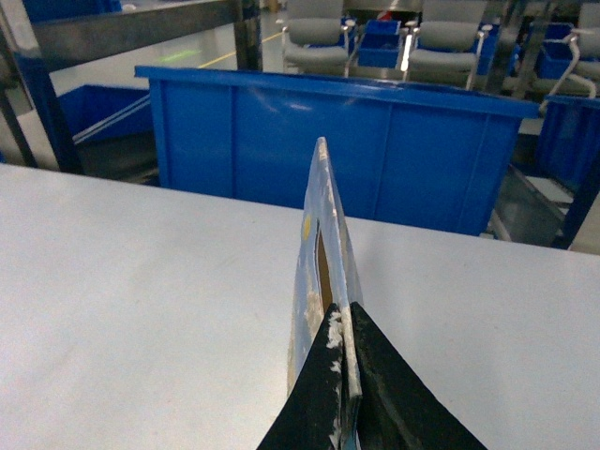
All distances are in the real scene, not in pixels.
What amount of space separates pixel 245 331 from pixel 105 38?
59.4 cm

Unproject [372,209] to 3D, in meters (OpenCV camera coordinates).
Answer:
(0.079, -0.030, 0.464)

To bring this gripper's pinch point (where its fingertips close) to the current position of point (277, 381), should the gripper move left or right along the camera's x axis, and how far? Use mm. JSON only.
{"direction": "left", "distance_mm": 29}

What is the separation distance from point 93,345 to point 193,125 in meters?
0.311

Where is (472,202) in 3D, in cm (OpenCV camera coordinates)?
(18.9, -3.7, 43.1)

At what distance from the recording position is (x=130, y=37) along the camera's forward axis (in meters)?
0.674

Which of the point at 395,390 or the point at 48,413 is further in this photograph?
the point at 48,413

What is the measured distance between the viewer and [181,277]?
33.1 centimetres

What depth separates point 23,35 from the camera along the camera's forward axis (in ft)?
1.422

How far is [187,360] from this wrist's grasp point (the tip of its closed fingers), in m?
0.194

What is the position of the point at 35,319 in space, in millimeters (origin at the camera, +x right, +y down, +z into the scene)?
(-211, 66, 290)

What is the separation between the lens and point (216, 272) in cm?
33.7

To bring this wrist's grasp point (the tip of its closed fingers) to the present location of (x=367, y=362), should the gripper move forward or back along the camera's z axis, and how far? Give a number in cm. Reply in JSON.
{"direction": "back", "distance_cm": 2.3}

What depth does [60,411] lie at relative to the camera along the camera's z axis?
0.748 feet

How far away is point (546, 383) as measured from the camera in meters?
0.250

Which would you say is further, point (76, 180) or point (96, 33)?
point (96, 33)

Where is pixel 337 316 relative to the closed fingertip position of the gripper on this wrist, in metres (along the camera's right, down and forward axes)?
(-0.002, -0.003, -0.011)

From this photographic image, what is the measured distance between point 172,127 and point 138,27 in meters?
0.331

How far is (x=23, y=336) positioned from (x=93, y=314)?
0.151 ft

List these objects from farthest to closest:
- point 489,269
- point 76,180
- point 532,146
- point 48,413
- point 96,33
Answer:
1. point 532,146
2. point 96,33
3. point 76,180
4. point 489,269
5. point 48,413

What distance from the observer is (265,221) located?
1.312ft

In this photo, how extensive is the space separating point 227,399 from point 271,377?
0.031 meters

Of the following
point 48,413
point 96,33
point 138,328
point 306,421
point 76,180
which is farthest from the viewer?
point 96,33

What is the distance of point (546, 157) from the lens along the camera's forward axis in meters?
0.891

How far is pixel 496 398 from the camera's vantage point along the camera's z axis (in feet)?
0.791

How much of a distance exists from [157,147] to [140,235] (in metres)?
0.191
